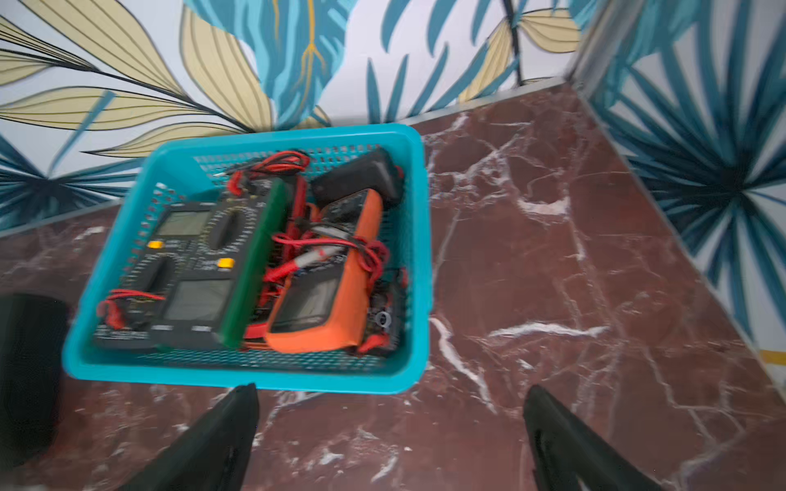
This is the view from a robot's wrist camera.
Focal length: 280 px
### Sideways move to line up with the orange multimeter at (314, 306), please.
left 60 millimeters

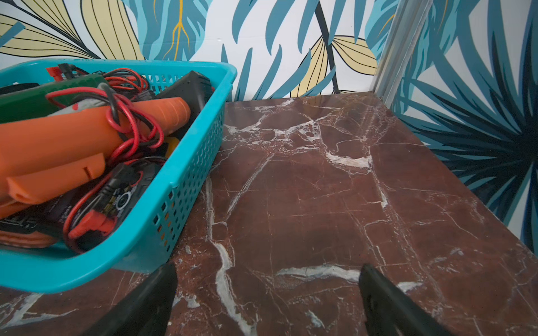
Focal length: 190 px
### Sideways move to line up with the orange multimeter at (72, 139), please.
left 122 millimeters

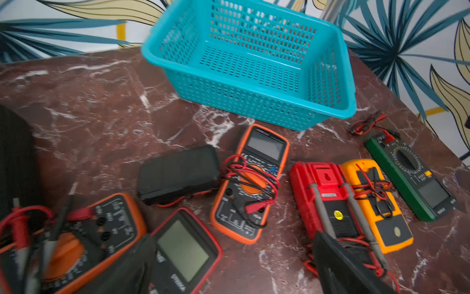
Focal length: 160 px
### Sideways move to line up with the orange meter at (250, 182), please.
right 24 millimeters

